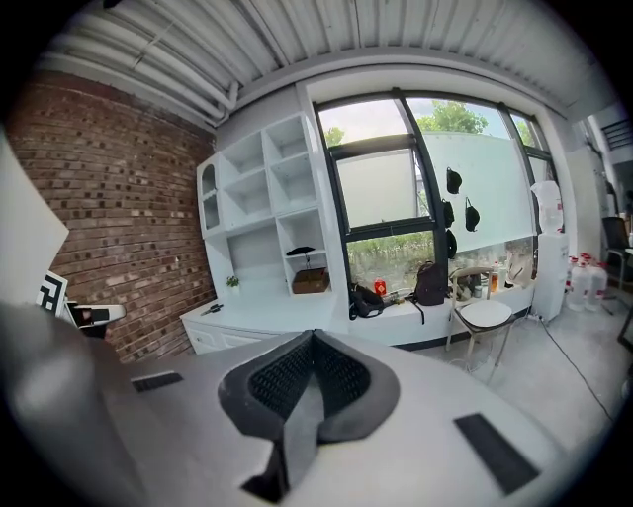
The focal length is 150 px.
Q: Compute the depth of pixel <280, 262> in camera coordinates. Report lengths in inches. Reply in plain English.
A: Pixel <280, 262> lies at roughly 49.2 inches from the camera.
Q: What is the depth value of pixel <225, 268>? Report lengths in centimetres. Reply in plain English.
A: Seen from the camera, pixel <225, 268> lies at a depth of 118.7 centimetres.
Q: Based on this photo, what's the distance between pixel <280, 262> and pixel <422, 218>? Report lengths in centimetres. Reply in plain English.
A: Measured in 3D, the distance from pixel <280, 262> to pixel <422, 218> is 134.1 centimetres.
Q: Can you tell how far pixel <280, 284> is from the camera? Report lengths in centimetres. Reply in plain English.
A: In camera coordinates, pixel <280, 284> has a depth of 116.1 centimetres.
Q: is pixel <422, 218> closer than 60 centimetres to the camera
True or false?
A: false
